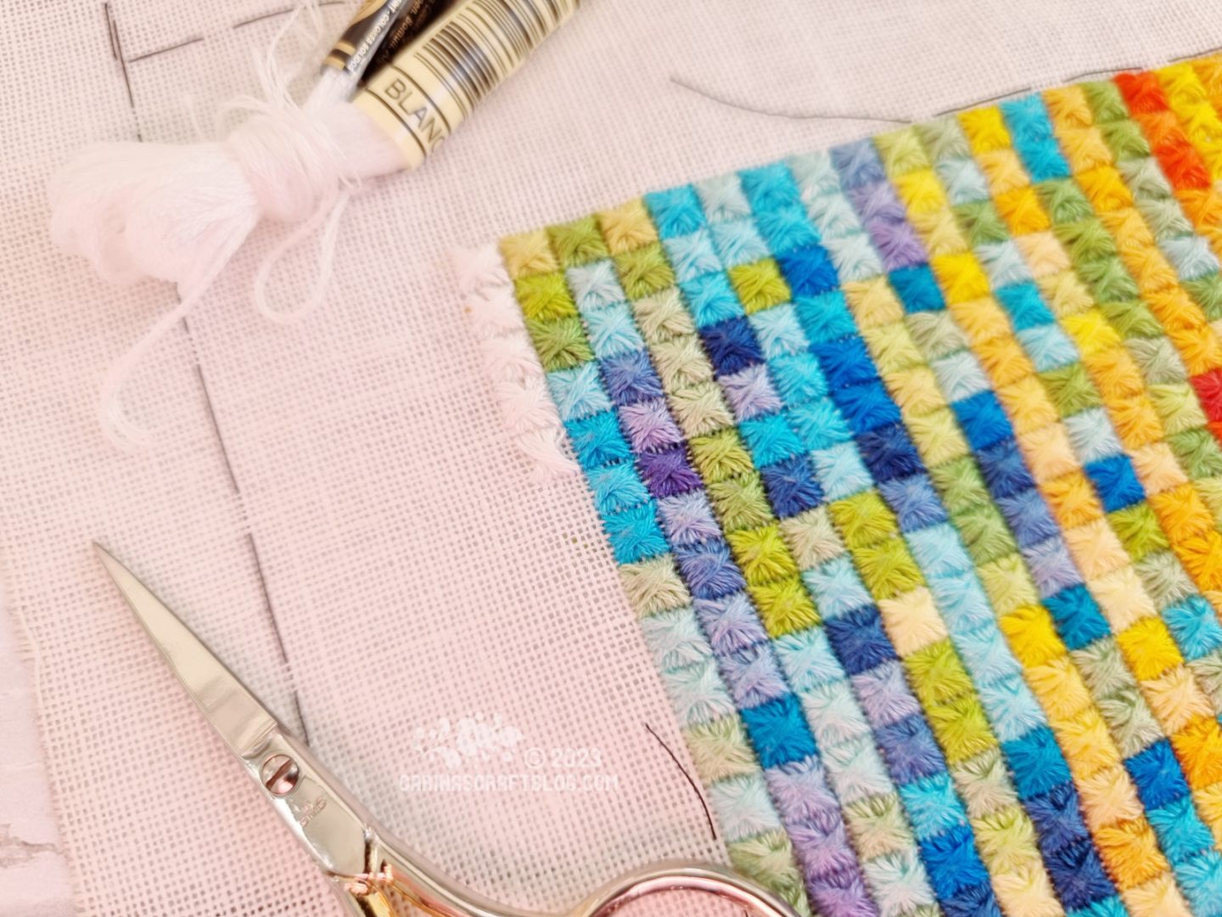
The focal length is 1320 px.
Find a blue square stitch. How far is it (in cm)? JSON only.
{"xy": [779, 731], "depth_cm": 18.1}
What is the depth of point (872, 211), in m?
0.209
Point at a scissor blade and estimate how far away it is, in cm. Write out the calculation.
Position in the image: (196, 666)
Edge pixels: (96, 544), (260, 745)
Size in the image = √((260 − 96)² + (745 − 544)²) = 259 px
Actual size ≈ 3.5 cm
Distance from the camera = focal length × actual size / size in the image = 1320 × 3.5 / 259 = 17.8 cm
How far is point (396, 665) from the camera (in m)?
0.183
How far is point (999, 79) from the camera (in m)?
0.220
